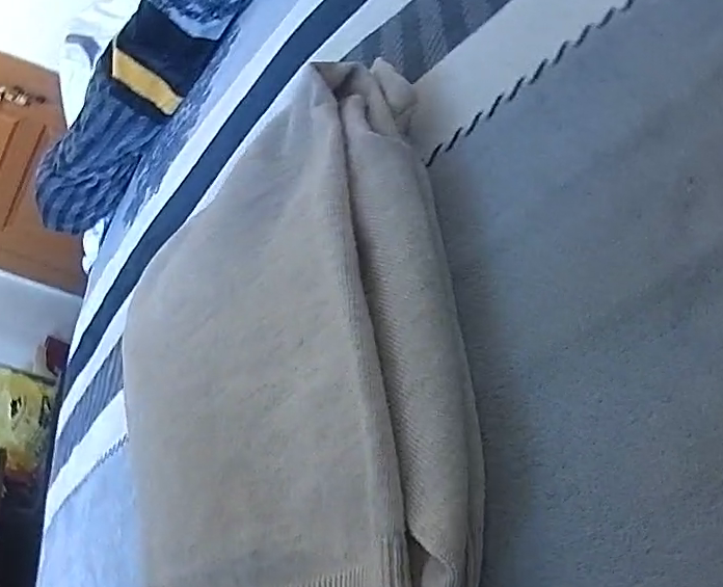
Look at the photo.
- From where this photo was taken, how far away is the spot at [2, 271]?
a. 115 centimeters b. 172 centimeters c. 77 centimeters d. 256 centimeters
- d
- From where this photo was taken, how far away is the spot at [700, 52]?
a. 49 centimeters b. 13 centimeters c. 20 centimeters d. 31 centimeters
- c
- From where this photo was taken, how far away is the spot at [266, 6]?
a. 50 centimeters b. 81 centimeters c. 31 centimeters
- b
- From where this photo was taken, how far away is the spot at [65, 343]?
a. 249 centimeters b. 970 centimeters c. 126 centimeters d. 491 centimeters
- a
- From where this photo was taken, how far away is the spot at [714, 169]?
a. 30 centimeters b. 18 centimeters
- b
- From where this photo was taken, how far away is the spot at [202, 537]?
a. 28 centimeters b. 68 centimeters c. 18 centimeters d. 44 centimeters
- a
- How far from the camera would you say the spot at [472, 512] is?
a. 20 centimeters b. 31 centimeters c. 13 centimeters d. 50 centimeters
- a
